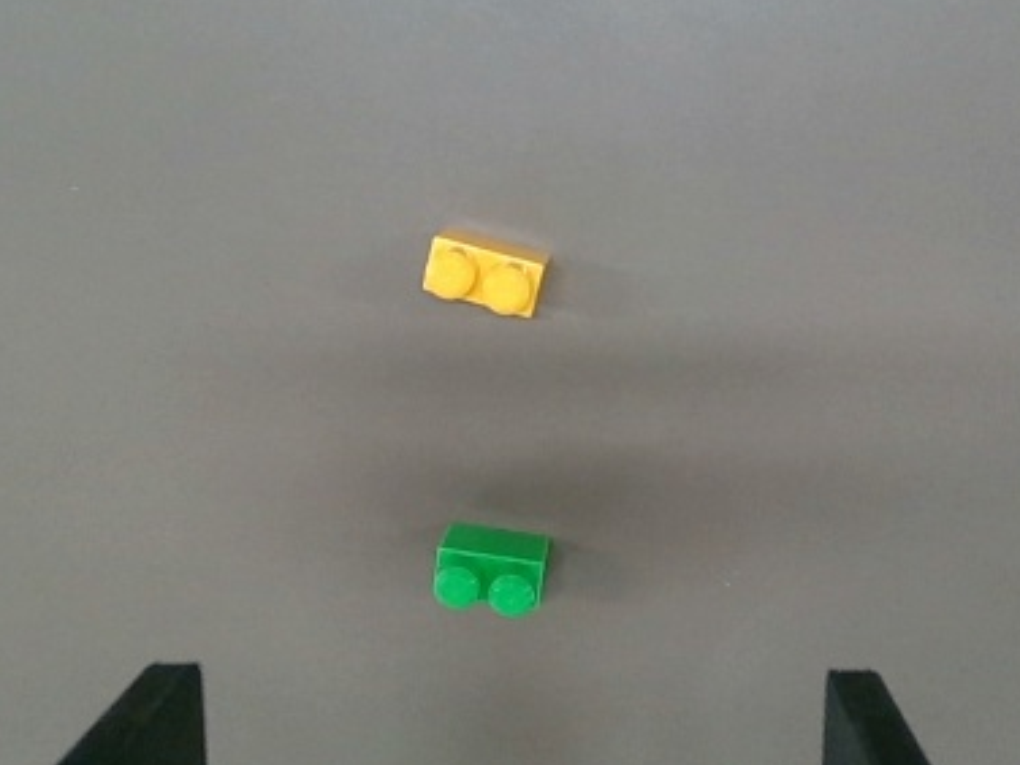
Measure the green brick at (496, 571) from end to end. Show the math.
Actual size ≈ 6.5 cm
Edges: (434, 562), (544, 578)
Size in the image = sqrt((544 - 434)^2 + (578 - 562)^2) = 111 px
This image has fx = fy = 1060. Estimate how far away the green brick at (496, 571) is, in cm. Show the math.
Depth = focal length * actual size / size in the image = 1060 * 6.5 / 111 = 62.1 cm
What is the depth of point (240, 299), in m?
0.622
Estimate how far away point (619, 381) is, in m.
0.621
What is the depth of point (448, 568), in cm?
60.0
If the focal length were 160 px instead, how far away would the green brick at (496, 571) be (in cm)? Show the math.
Depth = focal length * actual size / size in the image = 160 * 6.5 / 111 = 9.4 cm
